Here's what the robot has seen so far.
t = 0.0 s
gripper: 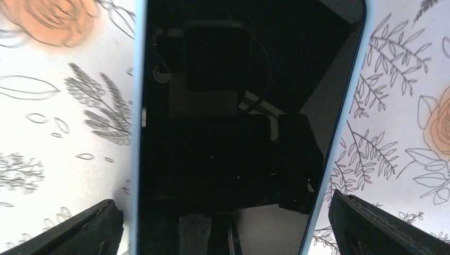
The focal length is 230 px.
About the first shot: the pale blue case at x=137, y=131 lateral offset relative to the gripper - 37 mm to the left
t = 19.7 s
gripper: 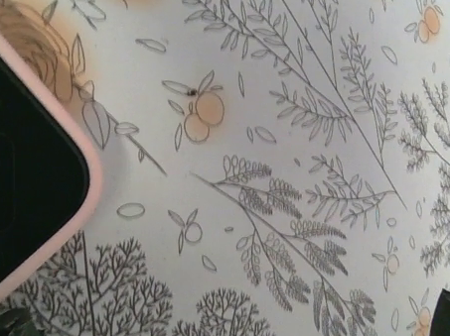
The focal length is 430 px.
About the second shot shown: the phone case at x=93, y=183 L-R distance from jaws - 37 mm to the left
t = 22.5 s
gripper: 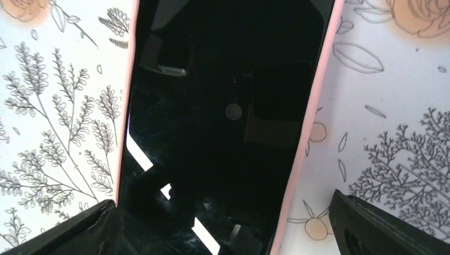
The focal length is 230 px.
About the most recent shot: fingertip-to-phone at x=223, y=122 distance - 37 mm
